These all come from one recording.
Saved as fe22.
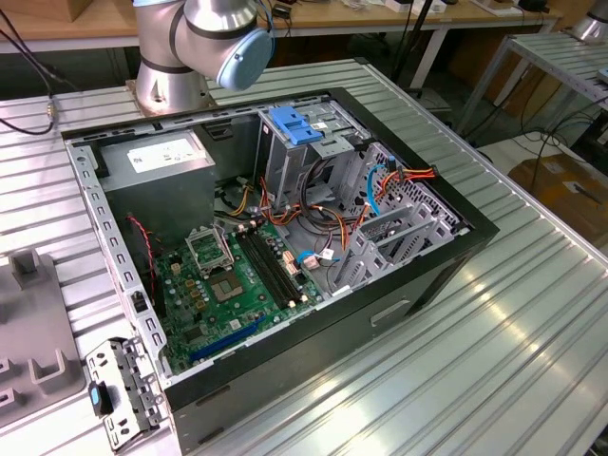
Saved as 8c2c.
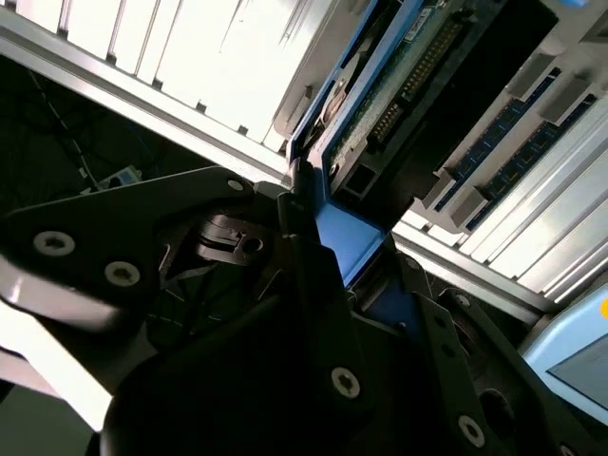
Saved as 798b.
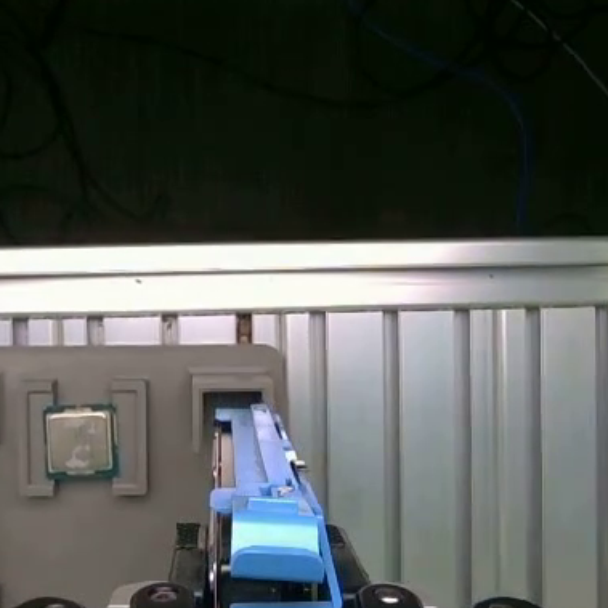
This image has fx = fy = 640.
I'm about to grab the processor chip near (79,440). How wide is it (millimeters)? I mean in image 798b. 35 mm
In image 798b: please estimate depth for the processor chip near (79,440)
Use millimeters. 320 mm
